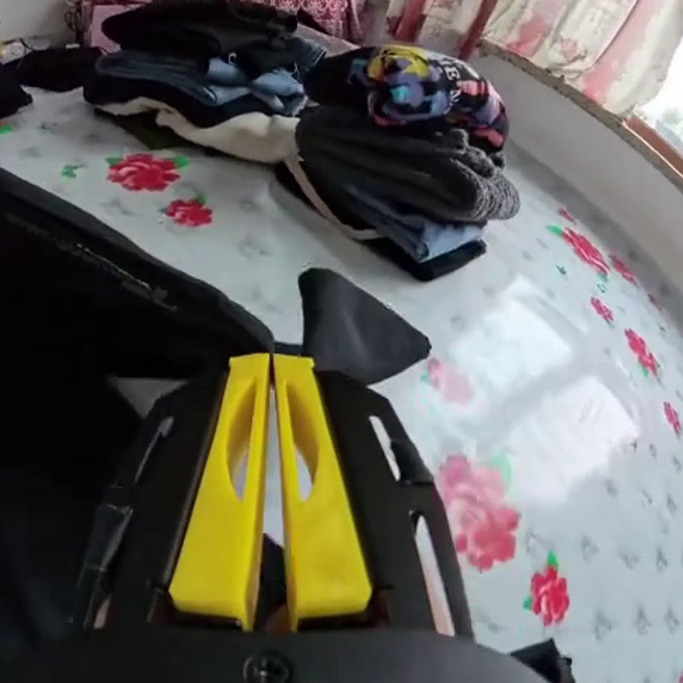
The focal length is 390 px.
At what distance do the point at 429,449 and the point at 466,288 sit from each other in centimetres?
43.5

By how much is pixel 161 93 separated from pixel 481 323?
909mm

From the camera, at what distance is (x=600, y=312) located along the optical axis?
1.13 meters

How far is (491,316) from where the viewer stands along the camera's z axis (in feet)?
2.79

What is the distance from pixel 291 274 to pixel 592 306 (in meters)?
0.97

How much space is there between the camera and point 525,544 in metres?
0.54

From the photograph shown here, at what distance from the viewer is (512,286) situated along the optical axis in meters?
0.97

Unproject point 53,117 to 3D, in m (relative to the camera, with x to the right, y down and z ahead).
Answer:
(-0.768, -0.662, 0.815)

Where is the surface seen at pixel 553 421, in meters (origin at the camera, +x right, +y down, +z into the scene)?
(0.421, 0.147, 0.727)

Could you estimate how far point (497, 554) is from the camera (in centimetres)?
51.2

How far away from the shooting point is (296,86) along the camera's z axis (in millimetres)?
965

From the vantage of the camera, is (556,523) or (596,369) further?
(596,369)

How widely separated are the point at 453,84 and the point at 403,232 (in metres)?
0.31

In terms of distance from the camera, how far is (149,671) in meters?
0.04

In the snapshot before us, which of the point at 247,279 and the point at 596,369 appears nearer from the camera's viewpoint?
the point at 247,279

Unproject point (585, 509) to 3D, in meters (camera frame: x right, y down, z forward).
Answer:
(0.461, 0.290, 0.629)

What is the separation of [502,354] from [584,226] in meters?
1.25

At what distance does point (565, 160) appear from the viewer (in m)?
1.70

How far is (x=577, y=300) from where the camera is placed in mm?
1095

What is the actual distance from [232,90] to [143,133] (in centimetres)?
25.7

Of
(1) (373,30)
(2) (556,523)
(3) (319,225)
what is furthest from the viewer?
(1) (373,30)

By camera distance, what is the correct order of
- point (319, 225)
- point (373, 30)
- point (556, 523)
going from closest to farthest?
1. point (556, 523)
2. point (319, 225)
3. point (373, 30)
